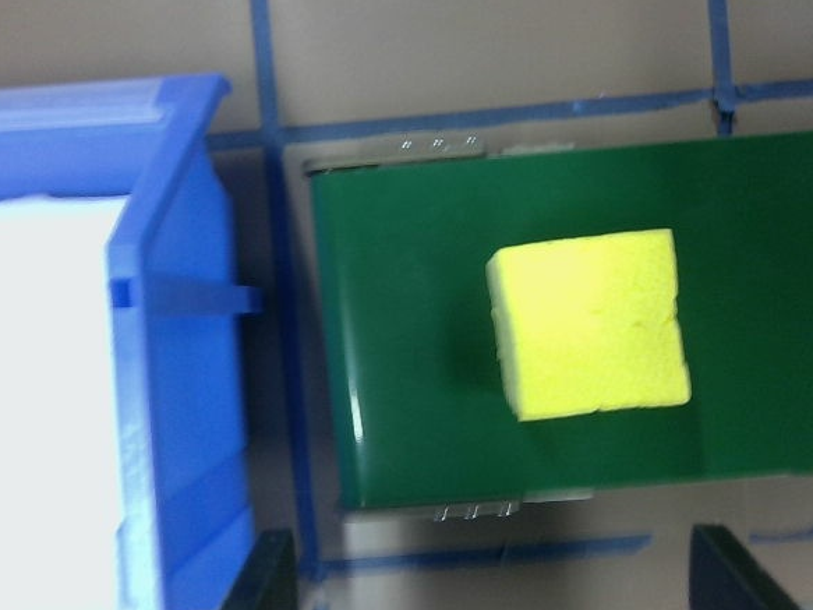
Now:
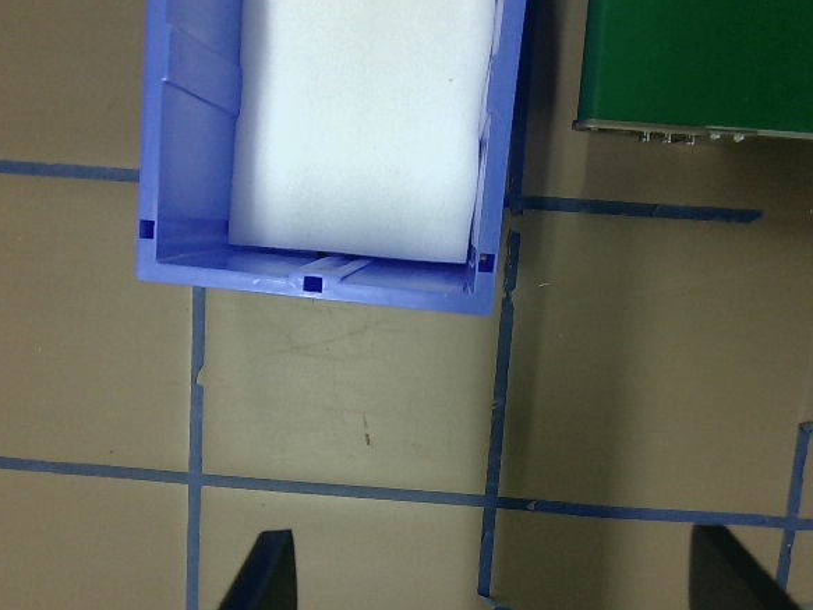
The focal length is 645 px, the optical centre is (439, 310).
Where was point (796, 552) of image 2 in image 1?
out of view
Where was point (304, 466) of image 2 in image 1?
out of view
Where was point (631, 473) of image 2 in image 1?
out of view
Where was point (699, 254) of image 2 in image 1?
[577, 606]
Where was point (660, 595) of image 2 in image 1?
out of view
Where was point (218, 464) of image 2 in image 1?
out of view
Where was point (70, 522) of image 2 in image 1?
out of view
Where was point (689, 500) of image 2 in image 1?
out of view
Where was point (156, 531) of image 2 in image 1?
out of view
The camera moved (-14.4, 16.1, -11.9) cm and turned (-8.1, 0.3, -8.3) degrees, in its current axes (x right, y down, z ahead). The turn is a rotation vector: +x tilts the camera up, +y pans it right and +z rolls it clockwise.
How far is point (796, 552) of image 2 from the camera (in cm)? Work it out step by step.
Same point in image 1: out of view, so can't triangulate
Depth by eye ≈ 52.0 cm
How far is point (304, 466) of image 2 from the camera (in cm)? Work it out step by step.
Same point in image 1: out of view, so can't triangulate
Depth by eye ≈ 52.7 cm
